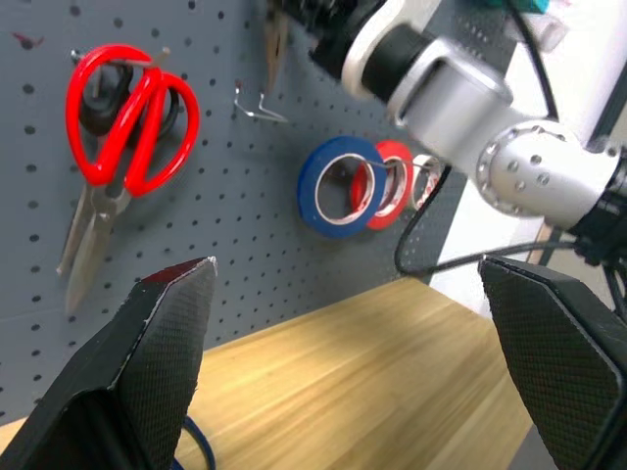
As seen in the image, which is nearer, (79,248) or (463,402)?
(79,248)

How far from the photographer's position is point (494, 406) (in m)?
0.436

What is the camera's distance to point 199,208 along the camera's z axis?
344 millimetres

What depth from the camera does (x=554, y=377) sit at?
0.072 metres

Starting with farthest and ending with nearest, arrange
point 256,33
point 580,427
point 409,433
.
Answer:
point 409,433, point 256,33, point 580,427

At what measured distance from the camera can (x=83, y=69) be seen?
21.3 centimetres

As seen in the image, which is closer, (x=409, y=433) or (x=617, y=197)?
(x=617, y=197)

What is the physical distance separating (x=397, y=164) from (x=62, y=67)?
383mm

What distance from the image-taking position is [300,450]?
328 mm

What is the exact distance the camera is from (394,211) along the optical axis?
527 mm

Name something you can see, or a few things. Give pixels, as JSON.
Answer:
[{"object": "bare wire hook", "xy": [251, 114]}]

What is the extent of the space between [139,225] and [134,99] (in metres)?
0.117

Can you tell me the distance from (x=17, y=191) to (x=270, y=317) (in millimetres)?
304

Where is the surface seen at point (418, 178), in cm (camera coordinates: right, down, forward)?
(16.6, -8.8, 59.9)

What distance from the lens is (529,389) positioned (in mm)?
81

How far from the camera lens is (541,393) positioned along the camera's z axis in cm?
7.6

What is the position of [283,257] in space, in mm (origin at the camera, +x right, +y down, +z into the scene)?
(-34, 26, 459)

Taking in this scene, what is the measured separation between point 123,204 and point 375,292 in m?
0.443
